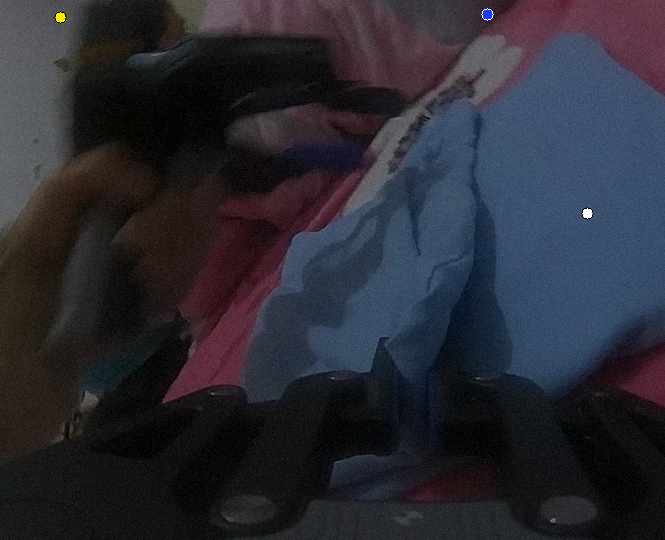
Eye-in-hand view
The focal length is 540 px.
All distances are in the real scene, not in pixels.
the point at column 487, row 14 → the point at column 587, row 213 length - 50 cm
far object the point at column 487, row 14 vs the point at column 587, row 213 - the point at column 487, row 14
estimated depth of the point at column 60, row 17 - 223 cm
